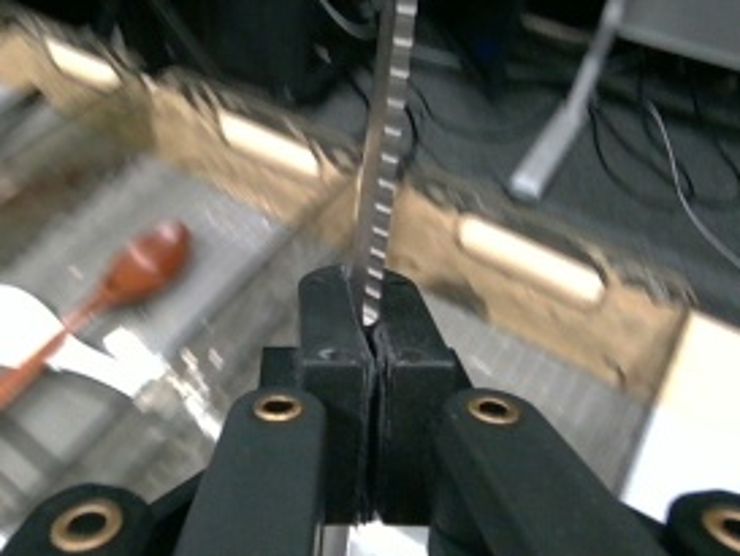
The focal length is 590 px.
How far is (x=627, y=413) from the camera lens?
0.985ft

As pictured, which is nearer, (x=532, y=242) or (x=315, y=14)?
(x=532, y=242)

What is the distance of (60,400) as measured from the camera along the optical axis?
30.4 centimetres

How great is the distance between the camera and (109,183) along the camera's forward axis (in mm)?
410

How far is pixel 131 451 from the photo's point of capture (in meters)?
0.254

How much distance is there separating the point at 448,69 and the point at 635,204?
0.672 m

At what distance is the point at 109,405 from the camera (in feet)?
1.000

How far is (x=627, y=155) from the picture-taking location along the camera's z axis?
154.0 centimetres

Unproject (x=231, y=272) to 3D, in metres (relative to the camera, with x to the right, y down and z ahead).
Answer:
(-0.089, -0.003, 0.370)

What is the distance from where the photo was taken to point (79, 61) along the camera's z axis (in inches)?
16.79

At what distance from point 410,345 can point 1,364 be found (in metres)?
0.319

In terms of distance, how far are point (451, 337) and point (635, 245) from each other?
3.750 feet

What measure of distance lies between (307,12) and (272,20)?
90 millimetres

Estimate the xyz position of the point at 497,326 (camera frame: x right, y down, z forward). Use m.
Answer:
(0.074, 0.029, 0.363)

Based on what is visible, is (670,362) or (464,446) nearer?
(464,446)

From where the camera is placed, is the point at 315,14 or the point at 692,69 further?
the point at 692,69

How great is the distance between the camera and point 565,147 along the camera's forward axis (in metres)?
1.549
